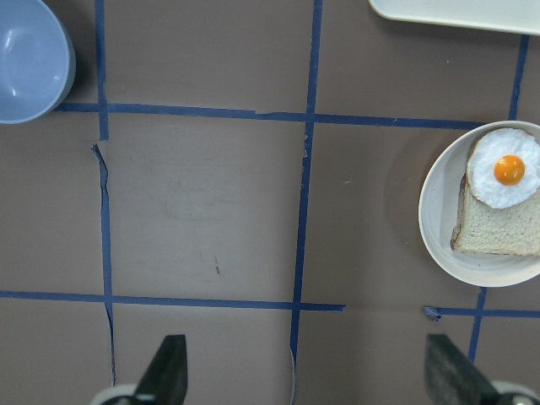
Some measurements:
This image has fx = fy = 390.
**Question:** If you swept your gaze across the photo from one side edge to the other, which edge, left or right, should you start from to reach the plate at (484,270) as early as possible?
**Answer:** Right.

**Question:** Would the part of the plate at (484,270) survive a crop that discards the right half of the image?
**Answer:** No.

